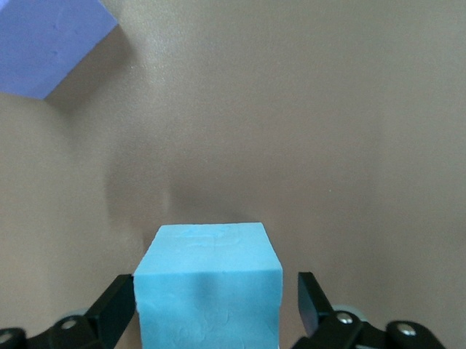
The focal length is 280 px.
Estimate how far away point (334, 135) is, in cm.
16.5
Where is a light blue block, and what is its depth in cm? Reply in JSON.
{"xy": [209, 279], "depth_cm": 11.2}
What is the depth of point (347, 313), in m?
0.106
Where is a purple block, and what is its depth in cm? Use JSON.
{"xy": [47, 35], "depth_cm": 12.0}
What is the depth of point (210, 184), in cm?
16.6
